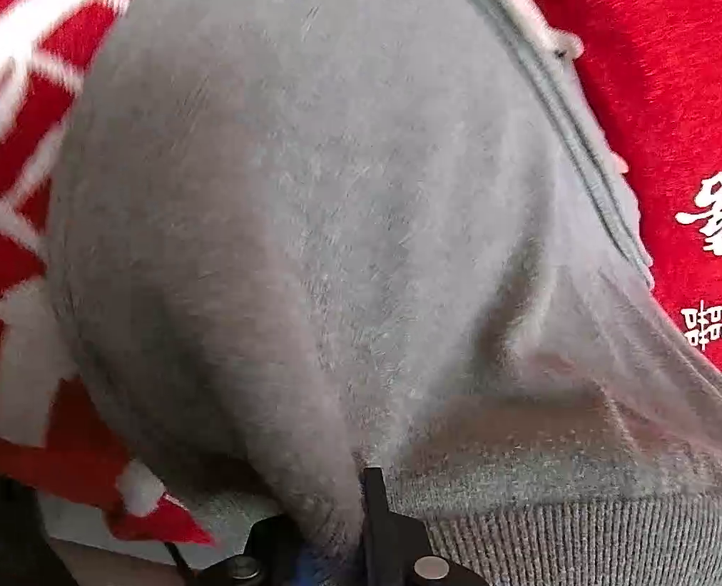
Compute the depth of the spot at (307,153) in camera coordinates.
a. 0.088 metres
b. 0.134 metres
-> b. 0.134 metres
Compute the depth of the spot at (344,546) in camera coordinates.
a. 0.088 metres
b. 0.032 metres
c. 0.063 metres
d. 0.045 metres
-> a. 0.088 metres
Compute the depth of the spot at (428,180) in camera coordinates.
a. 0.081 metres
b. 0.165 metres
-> b. 0.165 metres
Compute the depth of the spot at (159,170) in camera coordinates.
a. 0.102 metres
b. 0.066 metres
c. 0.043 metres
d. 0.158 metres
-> a. 0.102 metres
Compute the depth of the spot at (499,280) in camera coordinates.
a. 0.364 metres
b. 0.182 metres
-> b. 0.182 metres
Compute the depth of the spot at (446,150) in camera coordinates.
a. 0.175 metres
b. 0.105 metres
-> a. 0.175 metres
